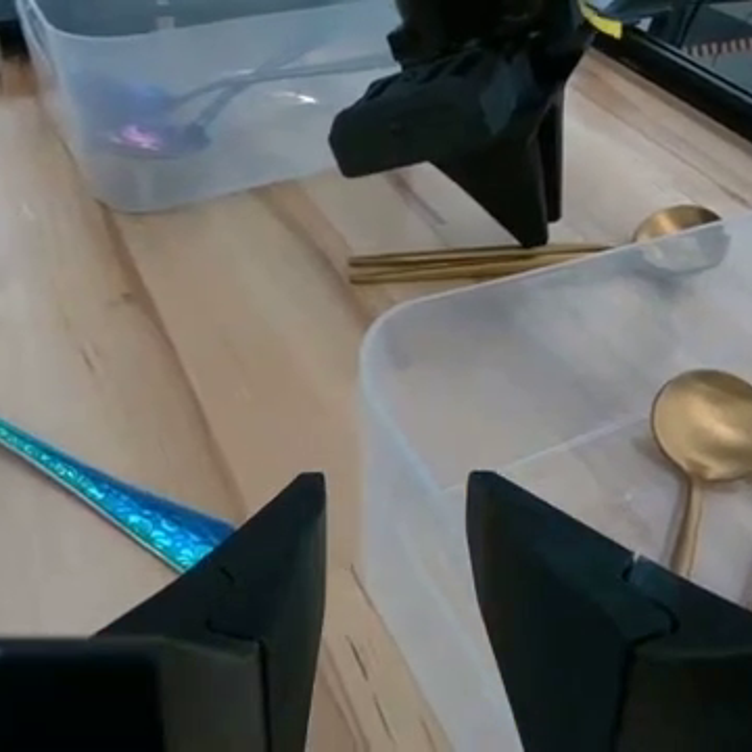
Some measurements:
If the teal handle located at [172, 531] and the gold spoon located at [711, 410] traded places in a tray, with the gold spoon located at [711, 410] moving to where the teal handle located at [172, 531] is, which way in the image would the gold spoon located at [711, 410] move, right or left? Left
If you pan a magnifier downward starting at the photo's top edge, which of the teal handle located at [172, 531] or the gold spoon located at [711, 410] does it pass over first? The gold spoon
To spot the teal handle located at [172, 531] near the end of an edge-to-edge sweep of the photo, should the sweep begin at the right or left edge? Right
